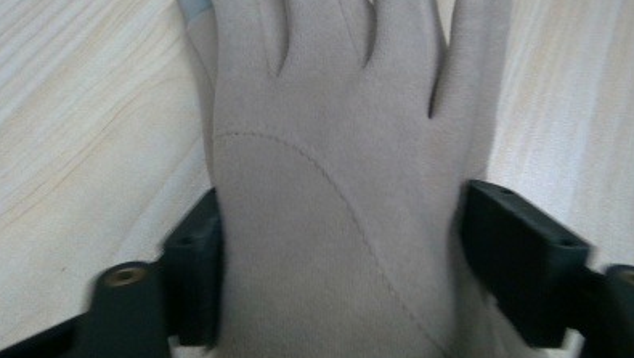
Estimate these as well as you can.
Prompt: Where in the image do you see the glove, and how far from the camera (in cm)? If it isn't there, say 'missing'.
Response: column 339, row 151, 9.1 cm

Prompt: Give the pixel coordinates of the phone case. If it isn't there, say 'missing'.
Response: missing

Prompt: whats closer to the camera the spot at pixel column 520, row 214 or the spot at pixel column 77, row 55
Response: spot at pixel column 520, row 214

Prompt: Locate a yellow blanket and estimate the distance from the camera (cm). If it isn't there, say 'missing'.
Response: missing

